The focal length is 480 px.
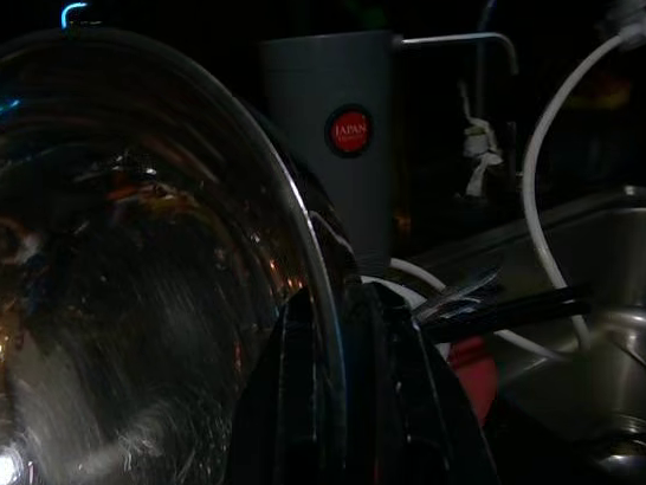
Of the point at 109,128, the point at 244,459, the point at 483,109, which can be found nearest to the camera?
the point at 244,459

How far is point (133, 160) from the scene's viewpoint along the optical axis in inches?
5.33

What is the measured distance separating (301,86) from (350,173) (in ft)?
0.30

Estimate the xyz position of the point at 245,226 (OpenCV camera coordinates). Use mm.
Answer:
(-20, -4, 124)

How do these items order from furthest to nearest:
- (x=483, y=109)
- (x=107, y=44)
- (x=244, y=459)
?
(x=483, y=109) → (x=107, y=44) → (x=244, y=459)

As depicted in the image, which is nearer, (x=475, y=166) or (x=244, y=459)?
(x=244, y=459)

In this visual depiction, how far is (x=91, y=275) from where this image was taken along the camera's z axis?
149 mm

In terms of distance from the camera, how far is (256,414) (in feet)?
0.23

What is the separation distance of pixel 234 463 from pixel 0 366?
0.410ft

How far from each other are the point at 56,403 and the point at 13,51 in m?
0.10

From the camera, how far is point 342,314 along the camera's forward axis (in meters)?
0.08

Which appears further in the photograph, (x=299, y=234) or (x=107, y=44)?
(x=107, y=44)

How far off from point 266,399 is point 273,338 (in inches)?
0.48

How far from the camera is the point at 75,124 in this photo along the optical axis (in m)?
0.13

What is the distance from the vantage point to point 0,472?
0.14 meters

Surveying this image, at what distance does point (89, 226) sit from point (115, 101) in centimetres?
4.3

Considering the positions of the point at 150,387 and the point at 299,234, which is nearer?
the point at 299,234

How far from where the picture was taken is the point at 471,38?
1.487 ft

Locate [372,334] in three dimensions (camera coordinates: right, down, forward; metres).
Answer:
(0.008, 0.015, 0.081)

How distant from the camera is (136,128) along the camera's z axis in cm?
12.8

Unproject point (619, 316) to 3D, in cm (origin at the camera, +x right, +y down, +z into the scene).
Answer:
(43.4, 10.8, 71.6)

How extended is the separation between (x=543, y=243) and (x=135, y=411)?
0.42 metres

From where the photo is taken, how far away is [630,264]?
69.3 cm
